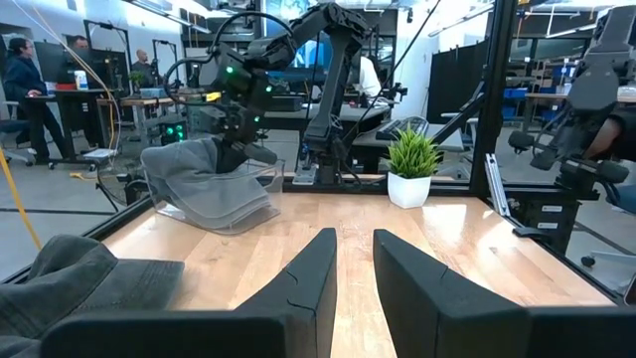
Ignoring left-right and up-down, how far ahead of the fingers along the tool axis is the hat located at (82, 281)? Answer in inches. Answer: 7.4 inches.
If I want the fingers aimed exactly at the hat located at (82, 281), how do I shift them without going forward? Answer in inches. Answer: The offset is 10.5 inches to the left and 6.4 inches down.
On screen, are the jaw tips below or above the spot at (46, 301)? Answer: The jaw tips appear above the spot at (46, 301) in the photo.
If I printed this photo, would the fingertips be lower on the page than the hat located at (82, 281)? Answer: No.
